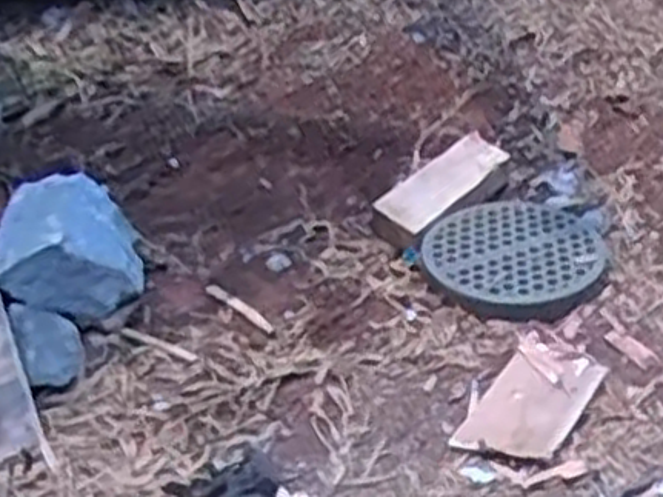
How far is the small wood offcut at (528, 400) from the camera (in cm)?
79.5
